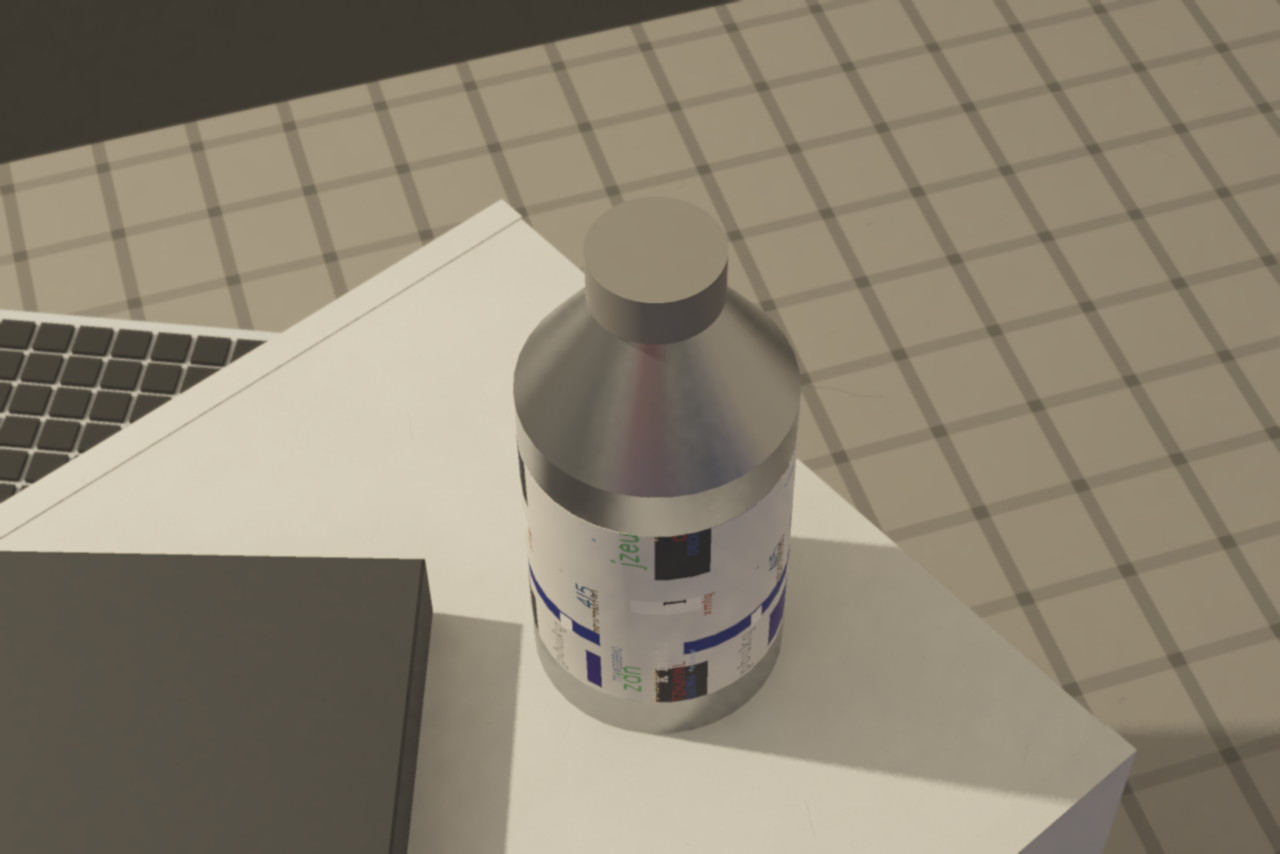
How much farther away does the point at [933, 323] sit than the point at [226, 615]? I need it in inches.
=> 20.3 in.
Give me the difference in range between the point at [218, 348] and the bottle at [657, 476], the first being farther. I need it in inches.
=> Just about 22.0 in.
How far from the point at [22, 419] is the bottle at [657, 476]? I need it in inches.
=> The distance is about 23.9 in.
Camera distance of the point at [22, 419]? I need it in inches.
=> Looks like 39.3 in.
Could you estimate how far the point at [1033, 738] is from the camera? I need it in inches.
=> About 21.3 in.
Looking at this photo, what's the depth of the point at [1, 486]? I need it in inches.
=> 38.3 in or so.
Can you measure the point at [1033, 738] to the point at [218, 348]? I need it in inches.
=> About 22.7 in.
